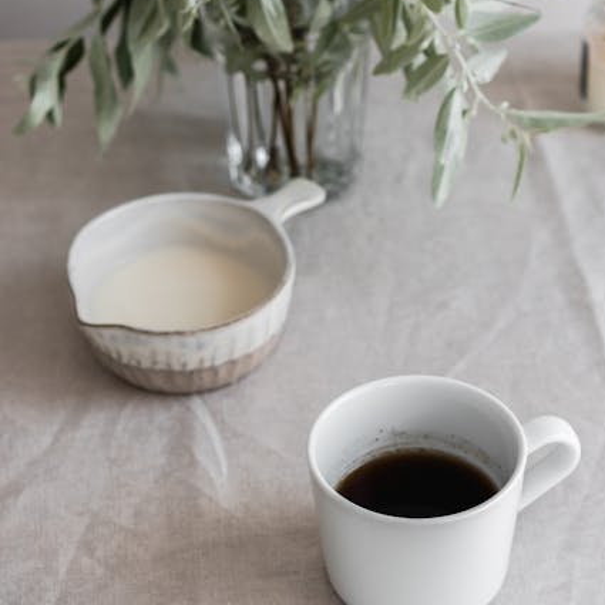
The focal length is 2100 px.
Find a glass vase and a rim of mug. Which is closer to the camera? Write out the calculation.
Glass vase: at (296, 128), depth ~ 112.3 cm
Rim of mug: at (417, 520), depth ~ 81.6 cm
Compare the depths: 81.6 < 112.3
Closer: rim of mug
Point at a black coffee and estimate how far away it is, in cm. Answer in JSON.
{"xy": [417, 484], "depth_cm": 87.6}
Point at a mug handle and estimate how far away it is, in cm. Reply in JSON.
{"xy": [548, 457], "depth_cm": 88.1}
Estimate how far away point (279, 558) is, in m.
0.89
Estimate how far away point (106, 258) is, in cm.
102.5
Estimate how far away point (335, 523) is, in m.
0.84
